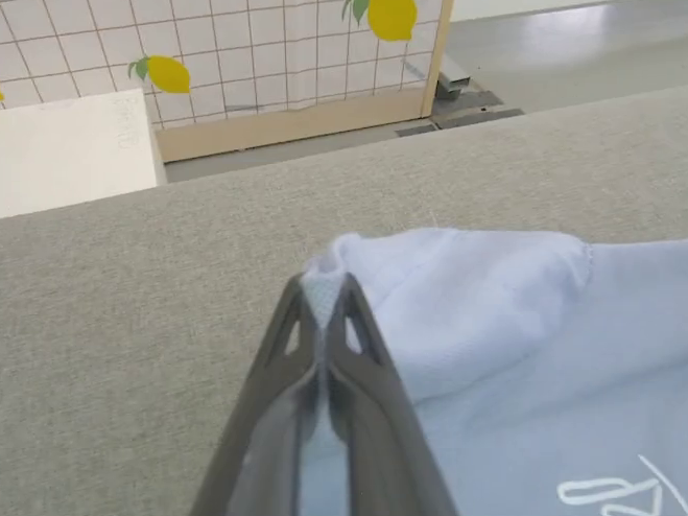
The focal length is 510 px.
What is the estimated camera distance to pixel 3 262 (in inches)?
9.36

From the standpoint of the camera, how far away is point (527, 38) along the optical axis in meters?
1.138

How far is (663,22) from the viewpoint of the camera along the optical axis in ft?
4.083

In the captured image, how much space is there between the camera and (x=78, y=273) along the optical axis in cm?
23.3

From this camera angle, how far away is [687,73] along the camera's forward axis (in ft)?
3.610

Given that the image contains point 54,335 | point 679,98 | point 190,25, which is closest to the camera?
point 54,335

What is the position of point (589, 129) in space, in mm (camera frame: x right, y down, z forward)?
(156, -83, 336)

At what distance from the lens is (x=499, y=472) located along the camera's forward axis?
182 mm

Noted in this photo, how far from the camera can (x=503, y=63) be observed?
42.10 inches

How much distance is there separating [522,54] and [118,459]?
114.2cm

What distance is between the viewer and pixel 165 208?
0.270 metres

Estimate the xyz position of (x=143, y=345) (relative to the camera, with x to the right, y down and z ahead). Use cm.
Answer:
(-8.4, 3.6, 20.6)

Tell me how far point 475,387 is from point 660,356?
3.07 inches

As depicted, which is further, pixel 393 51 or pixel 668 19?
pixel 668 19

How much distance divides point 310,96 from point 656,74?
767mm

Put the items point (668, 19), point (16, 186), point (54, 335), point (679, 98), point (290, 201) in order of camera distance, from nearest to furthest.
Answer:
point (54, 335) → point (290, 201) → point (679, 98) → point (16, 186) → point (668, 19)

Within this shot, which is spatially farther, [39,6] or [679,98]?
[39,6]

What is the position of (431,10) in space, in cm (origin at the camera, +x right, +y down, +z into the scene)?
(13.1, -37.5, 77.8)

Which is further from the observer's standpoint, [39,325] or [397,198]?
[397,198]

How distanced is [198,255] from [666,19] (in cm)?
144.0

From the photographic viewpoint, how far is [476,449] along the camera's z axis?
18.6cm

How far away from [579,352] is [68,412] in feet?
0.644

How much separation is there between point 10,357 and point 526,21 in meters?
1.264
